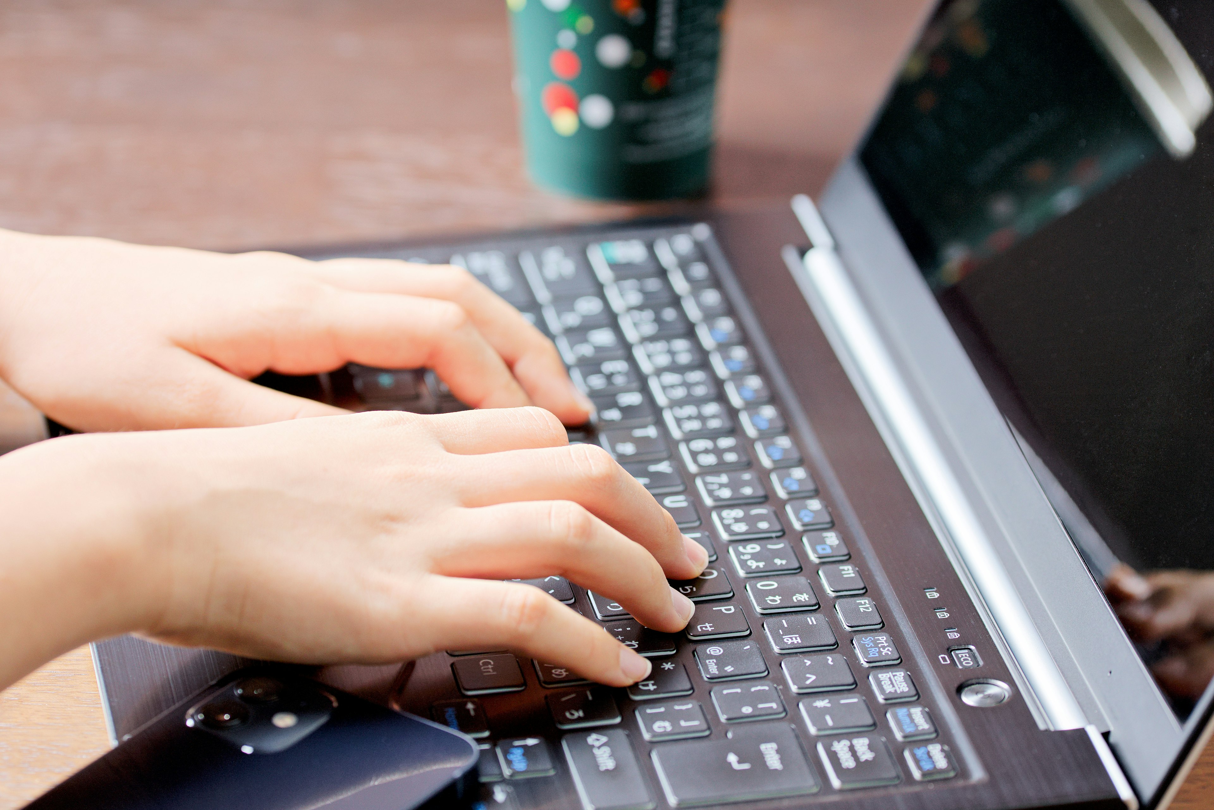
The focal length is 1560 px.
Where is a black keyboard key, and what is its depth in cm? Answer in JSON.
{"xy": [858, 762], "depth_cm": 30.7}
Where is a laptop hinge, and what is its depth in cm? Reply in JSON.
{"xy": [926, 469], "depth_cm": 37.9}
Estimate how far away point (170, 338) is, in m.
0.37
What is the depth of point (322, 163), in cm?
50.0
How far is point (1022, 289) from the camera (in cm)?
37.7
